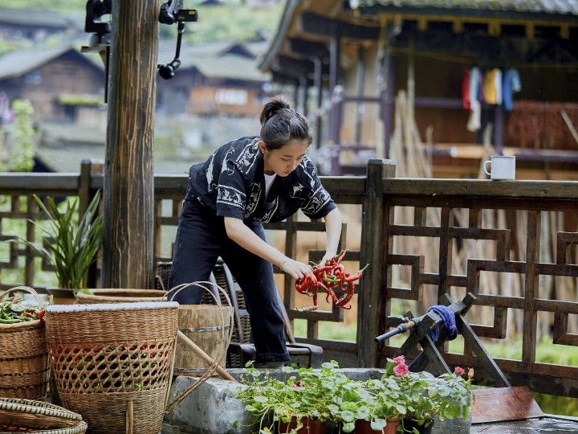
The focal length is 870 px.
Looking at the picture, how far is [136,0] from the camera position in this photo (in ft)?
16.6

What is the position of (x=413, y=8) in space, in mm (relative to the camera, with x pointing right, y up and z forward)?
(1736, 2898, 12098)

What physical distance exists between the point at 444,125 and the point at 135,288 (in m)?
10.3

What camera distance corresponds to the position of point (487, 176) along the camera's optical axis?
12.0 metres

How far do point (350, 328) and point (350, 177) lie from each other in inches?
228

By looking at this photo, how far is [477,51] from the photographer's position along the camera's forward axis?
13844mm

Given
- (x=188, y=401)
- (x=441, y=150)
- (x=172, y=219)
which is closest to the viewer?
(x=188, y=401)

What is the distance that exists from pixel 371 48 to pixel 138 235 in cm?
1203

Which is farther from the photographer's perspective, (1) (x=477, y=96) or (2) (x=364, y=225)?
(1) (x=477, y=96)

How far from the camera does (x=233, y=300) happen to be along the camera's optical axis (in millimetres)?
4879

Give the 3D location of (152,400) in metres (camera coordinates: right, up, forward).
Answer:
(-0.54, -0.73, 3.44)

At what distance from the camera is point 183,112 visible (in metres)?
47.7

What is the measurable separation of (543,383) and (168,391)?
2.17 metres

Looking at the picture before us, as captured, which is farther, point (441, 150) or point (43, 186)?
point (441, 150)

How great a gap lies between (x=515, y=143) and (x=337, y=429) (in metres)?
11.3

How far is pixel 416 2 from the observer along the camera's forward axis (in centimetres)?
1205

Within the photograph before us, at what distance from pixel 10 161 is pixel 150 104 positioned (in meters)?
22.7

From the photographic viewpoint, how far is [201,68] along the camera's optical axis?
46.2 m

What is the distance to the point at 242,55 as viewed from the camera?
49872 mm

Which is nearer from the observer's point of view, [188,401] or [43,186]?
[188,401]

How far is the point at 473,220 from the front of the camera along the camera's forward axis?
496 centimetres

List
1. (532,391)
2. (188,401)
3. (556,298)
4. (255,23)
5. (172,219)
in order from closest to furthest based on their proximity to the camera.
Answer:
(188,401) < (532,391) < (172,219) < (556,298) < (255,23)

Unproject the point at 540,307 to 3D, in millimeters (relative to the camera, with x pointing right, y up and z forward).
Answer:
(1364, -490, 4725)
